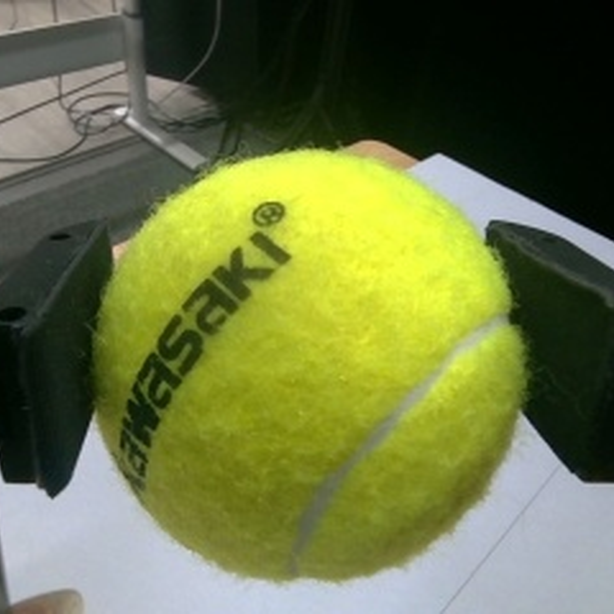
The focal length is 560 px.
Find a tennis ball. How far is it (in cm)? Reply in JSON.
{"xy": [310, 351], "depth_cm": 7.1}
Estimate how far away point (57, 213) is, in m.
1.686
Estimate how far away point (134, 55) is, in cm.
188.8
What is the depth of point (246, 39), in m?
1.813
